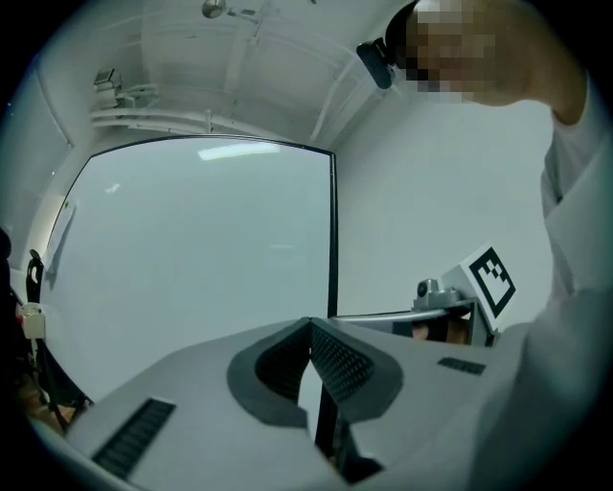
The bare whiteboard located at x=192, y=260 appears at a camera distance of 9.3 in.
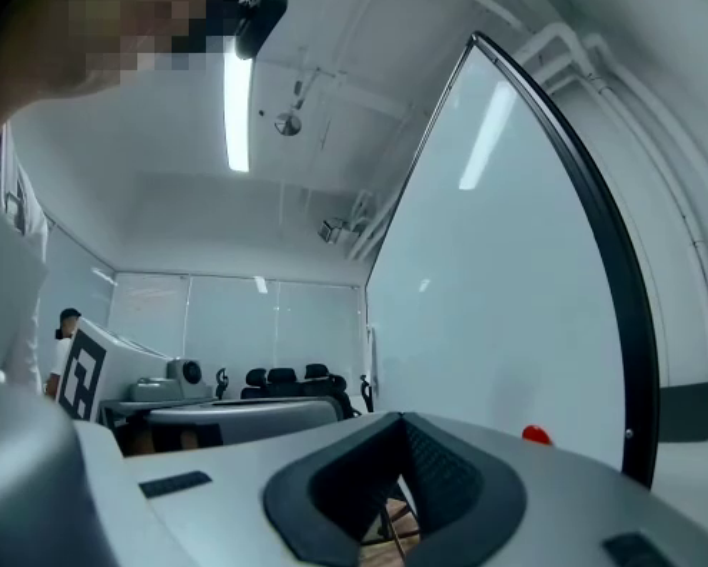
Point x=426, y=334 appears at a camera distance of 15.6 in.
